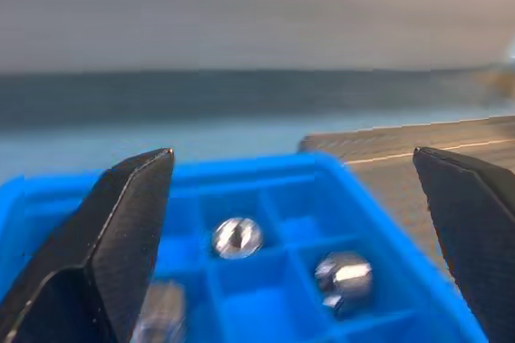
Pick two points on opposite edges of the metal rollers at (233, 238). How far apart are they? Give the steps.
Physical size ≈ 3.5 cm
Edges: (212, 238), (262, 238)
Size in the image = 262 − 212 = 50 px
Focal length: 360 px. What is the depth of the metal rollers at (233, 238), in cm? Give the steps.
Distance = focal length × physical size / size in the image = 360 × 3.5 / 50 = 25.2 cm
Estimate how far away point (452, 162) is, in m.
0.084
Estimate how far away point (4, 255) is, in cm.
18.6
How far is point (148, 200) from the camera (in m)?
0.083
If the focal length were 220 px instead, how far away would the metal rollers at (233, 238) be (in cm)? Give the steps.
Distance = focal length × physical size / size in the image = 220 × 3.5 / 50 = 15.4 cm
